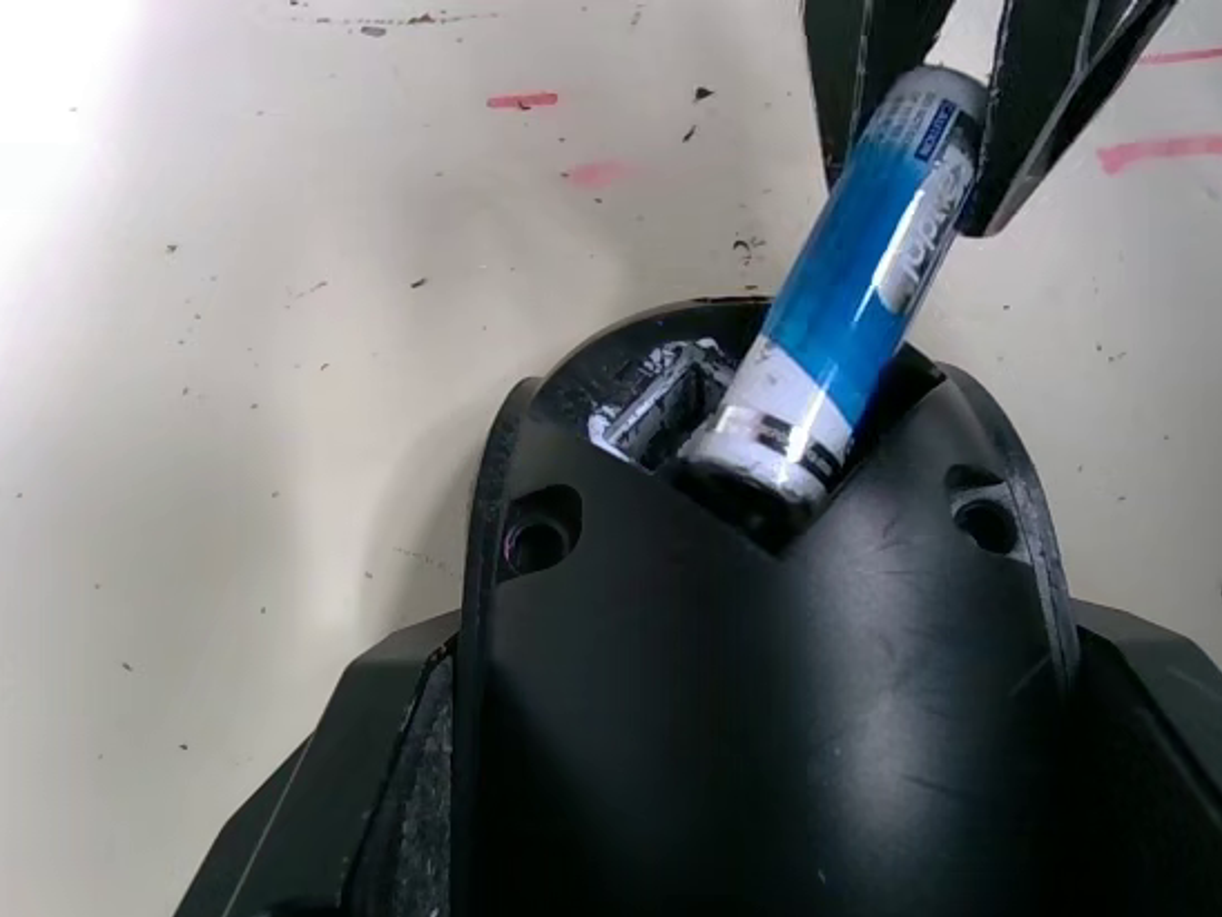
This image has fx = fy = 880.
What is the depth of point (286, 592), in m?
0.108
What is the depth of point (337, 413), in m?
0.118
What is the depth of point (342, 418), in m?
0.118
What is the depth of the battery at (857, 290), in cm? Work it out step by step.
Actual size ~ 4.7 cm
Opposite edges: (749, 482), (977, 82)
Size in the image = sqrt((977 - 749)**2 + (482 - 82)**2) = 460 px
Depth = focal length * actual size / size in the image = 880 * 4.7 / 460 = 9.0 cm
